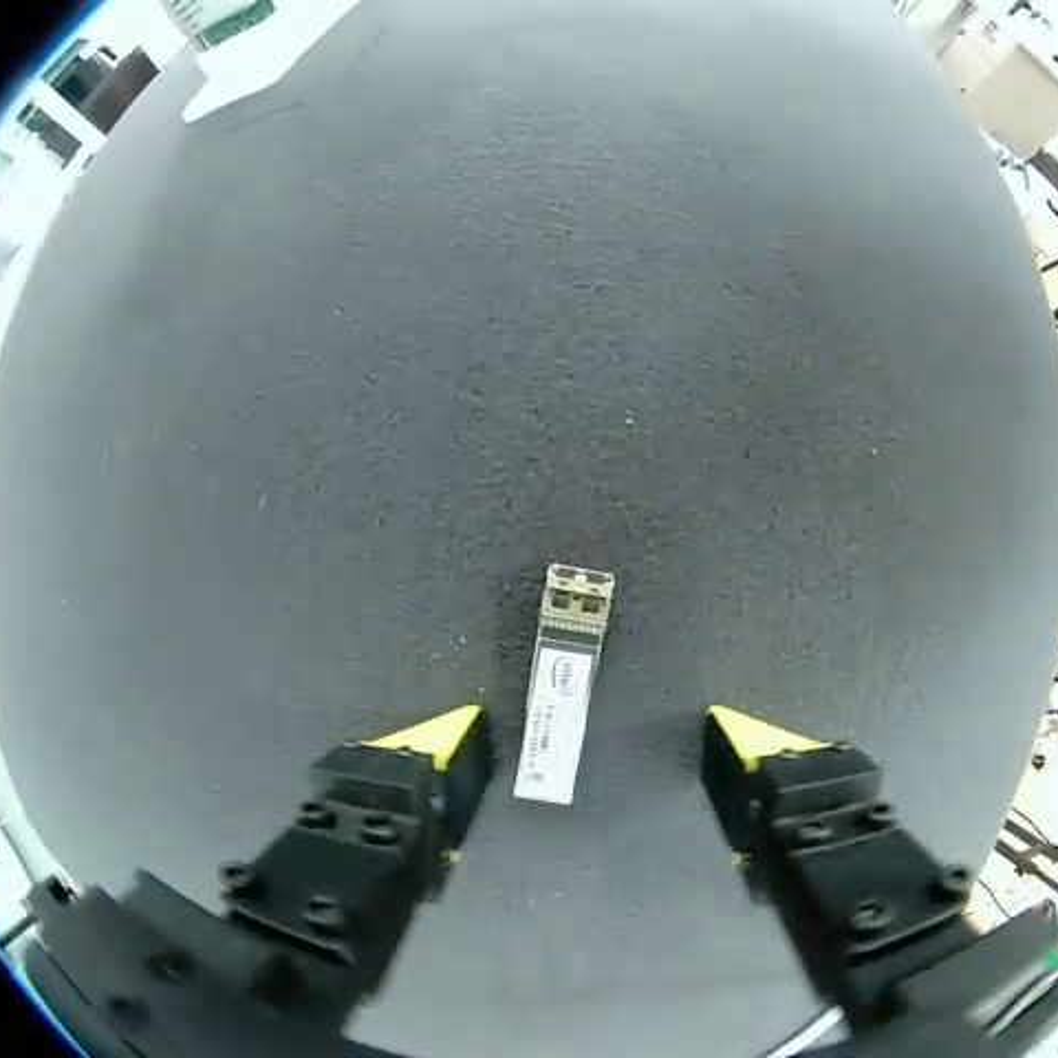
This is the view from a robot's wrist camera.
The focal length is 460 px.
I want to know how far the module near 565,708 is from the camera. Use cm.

Roughly 9.4cm.

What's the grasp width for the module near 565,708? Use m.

Roughly 0.013m.

